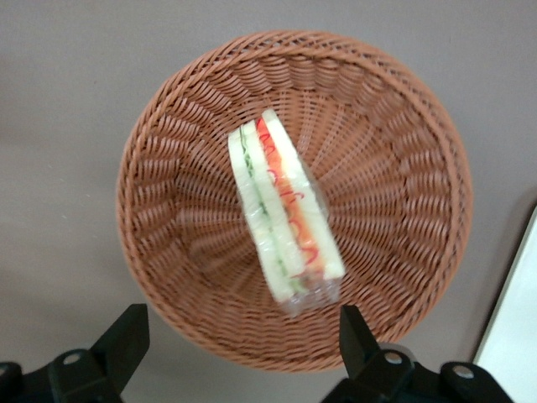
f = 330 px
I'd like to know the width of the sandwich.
0.054 m.
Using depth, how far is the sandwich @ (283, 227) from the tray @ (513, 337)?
0.309 m.
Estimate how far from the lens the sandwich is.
0.215 m.
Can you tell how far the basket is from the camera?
0.305 m.
